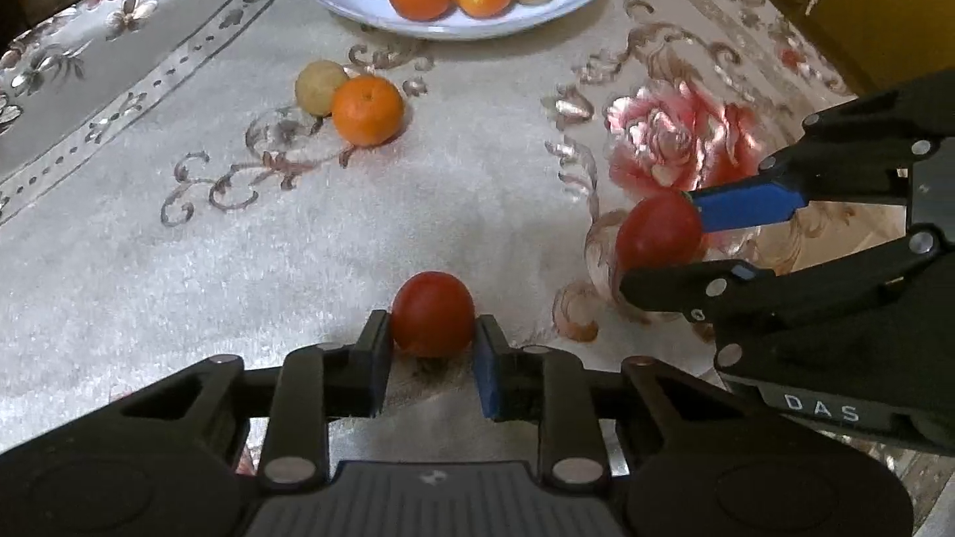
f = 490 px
how wide is the small red tomato at column 434, row 313, more than 60mm? (yes/no)
no
Could you estimate how far the small red tomato at column 434, row 313 is from the camera? Give it in millimeters. Tell me briefly.
Maybe 142mm.
